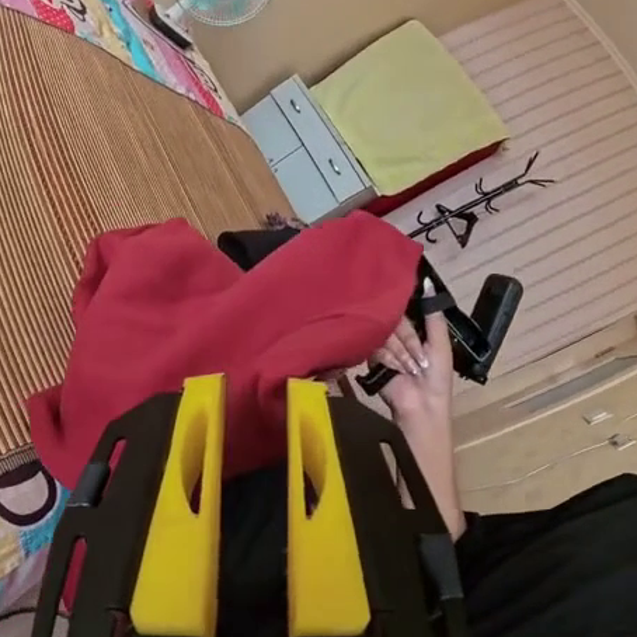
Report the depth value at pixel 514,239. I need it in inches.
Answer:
It's 129.2in away.
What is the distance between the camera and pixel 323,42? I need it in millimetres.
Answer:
2902mm or so.
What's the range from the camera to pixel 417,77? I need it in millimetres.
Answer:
About 3061mm from the camera.
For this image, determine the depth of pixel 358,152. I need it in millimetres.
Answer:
It's roughly 3211mm from the lens.
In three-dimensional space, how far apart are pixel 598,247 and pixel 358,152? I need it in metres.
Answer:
About 2.290m.
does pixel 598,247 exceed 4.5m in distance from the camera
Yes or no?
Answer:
No.
